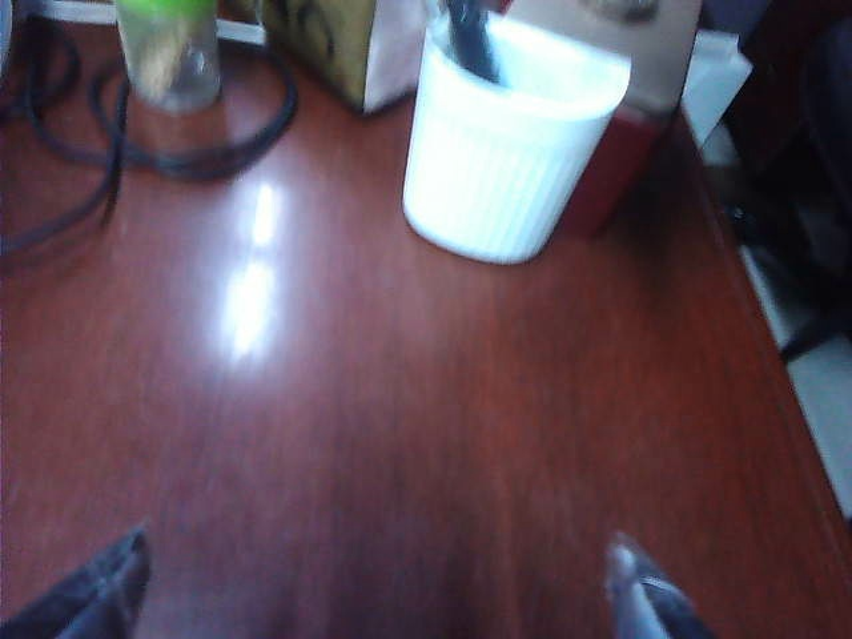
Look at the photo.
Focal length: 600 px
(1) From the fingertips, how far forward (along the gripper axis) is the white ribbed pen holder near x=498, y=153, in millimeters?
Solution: About 203mm
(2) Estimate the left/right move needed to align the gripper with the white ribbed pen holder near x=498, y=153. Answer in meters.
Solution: 0.034m to the right
